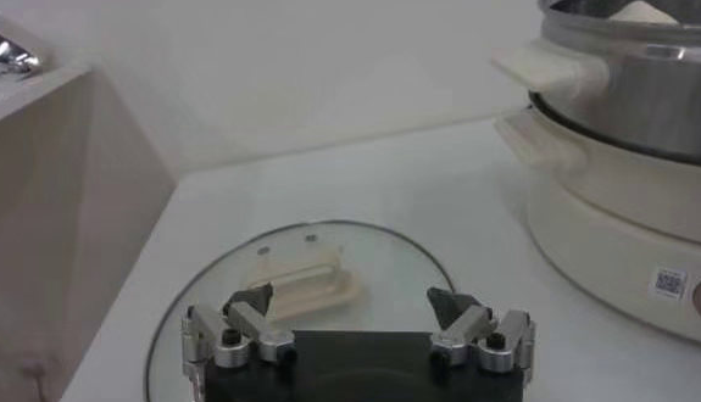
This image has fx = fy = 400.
Tell me how far into the scene the surface at column 484, row 255 sits, measured from the camera. Answer in meters. Reply in plain English.
Answer:
Seen from the camera, the surface at column 484, row 255 lies at a depth of 0.40 meters.
Is the camera more than 0.06 meters away from the surface at column 245, row 367? (Y/N)
Answer:
Y
Need depth of the surface at column 384, row 109 from the camera. Answer in meters. Reply in plain English.
Answer:
Looking through the camera, the surface at column 384, row 109 is about 0.63 meters away.
Find the depth of the surface at column 11, row 33. Answer in meters. Reply in plain English.
Answer:
The surface at column 11, row 33 appears at a camera distance of 0.51 meters.
The surface at column 218, row 271 is how far from the camera, in meters? Reply in plain English.
Answer:
The depth of the surface at column 218, row 271 is 0.43 meters.
Estimate the real-world distance between the surface at column 39, row 257 and the surface at column 384, row 109. Answer in meters. Reply in plain English.
Answer:
From the surface at column 39, row 257 to the surface at column 384, row 109 it is 0.71 meters.
For this image, determine the depth of the surface at column 39, row 257. Answer in meters. Reply in plain English.
Answer:
The estimated depth of the surface at column 39, row 257 from the camera is 0.75 meters.
What depth would a depth sensor at the camera report for the surface at column 61, row 211, in meters? Reply in plain English.
Answer:
Seen from the camera, the surface at column 61, row 211 lies at a depth of 0.70 meters.
